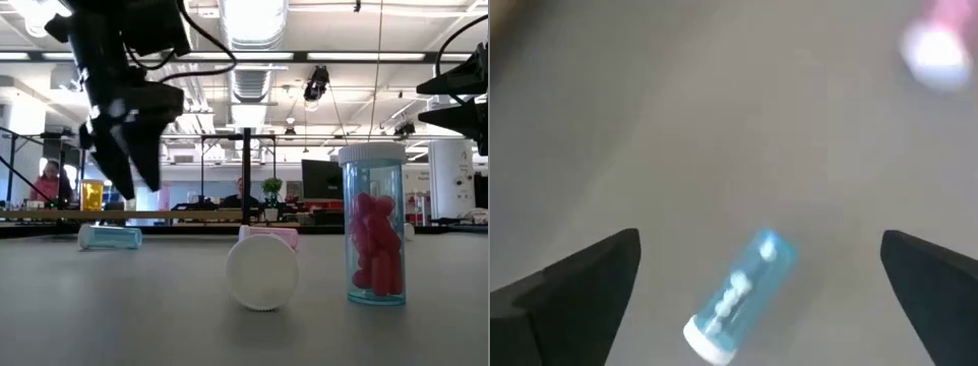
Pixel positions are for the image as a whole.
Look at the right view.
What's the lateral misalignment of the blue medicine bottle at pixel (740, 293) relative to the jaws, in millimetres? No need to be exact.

left: 7 mm

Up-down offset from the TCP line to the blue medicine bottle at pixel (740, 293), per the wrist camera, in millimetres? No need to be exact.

down: 46 mm

